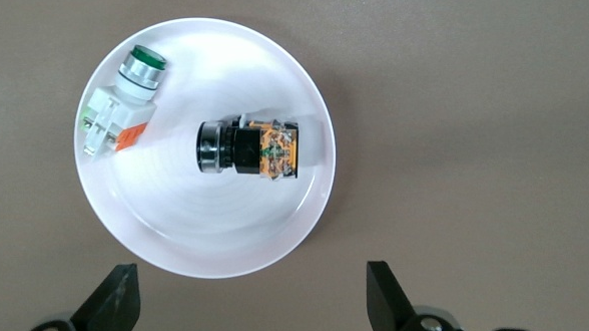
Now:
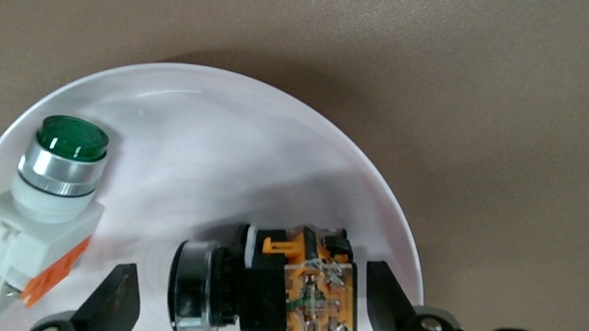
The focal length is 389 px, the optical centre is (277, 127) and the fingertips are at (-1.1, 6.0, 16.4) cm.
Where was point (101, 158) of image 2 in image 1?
[163, 70]
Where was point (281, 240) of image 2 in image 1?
[260, 123]
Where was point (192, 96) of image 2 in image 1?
[216, 40]
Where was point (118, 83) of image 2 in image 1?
[174, 30]
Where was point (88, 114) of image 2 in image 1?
[154, 48]
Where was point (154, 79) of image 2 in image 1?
[195, 28]
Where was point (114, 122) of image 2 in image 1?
[168, 54]
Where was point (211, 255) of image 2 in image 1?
[220, 128]
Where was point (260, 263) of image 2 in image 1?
[247, 128]
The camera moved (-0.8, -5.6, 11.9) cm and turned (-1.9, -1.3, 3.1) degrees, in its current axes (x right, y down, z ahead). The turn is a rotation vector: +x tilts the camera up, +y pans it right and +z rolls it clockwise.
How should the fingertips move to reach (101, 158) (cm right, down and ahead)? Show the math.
Same point in image 1: (163, 70)
Lens distortion: small
With the camera's turn undone = (163, 70) rotated by (1.9, 1.3, -3.1) degrees = (169, 63)
Parallax in y = 63 - 158 = -95 px
Pixels from centre = 63 - 127 = -64 px
Depth = (focal length * move down - pixels from centre * move ahead) / parallax = (389 * (-5.6) - (-64) * 11.9) / (-95) = (-2178.4 - (-761.6)) / (-95) = -1416.8 / (-95) = 14.9 cm
Right of the camera = (x - centre x) * depth / focal length = (101 - 277) * 14.9 / 389 = -6.7 cm
Down from the camera = (y - centre y) * depth / focal length = (158 - 127) * 14.9 / 389 = 1.2 cm
Offset = (right, down, depth) - fingertips = (-6.7, 1.2, 14.9) - (-1.1, 6.0, 16.4) = (-5.6, -4.8, -1.5) cm
Would the fingertips close on that exact spot? no
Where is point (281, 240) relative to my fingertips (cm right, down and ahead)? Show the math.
Same point in image 1: (260, 123)
Lens distortion: small
With the camera's turn undone = (260, 123) rotated by (1.9, 1.3, -3.1) degrees = (268, 111)
Parallax in y = 111 - 240 = -129 px
Pixels from centre = 111 - 127 = -16 px
Depth = (focal length * move down - pixels from centre * move ahead) / parallax = (389 * (-5.6) - (-16) * 11.9) / (-129) = (-2178.4 - (-190.4)) / (-129) = -1988 / (-129) = 15.4 cm
Right of the camera = (x - centre x) * depth / focal length = (281 - 277) * 15.4 / 389 = 0.2 cm
Down from the camera = (y - centre y) * depth / focal length = (240 - 127) * 15.4 / 389 = 4.5 cm
Offset = (right, down, depth) - fingertips = (0.2, 4.5, 15.4) - (-1.1, 6.0, 16.4) = (1.3, -1.5, -1.0) cm
Would the fingertips close on that exact spot? maybe
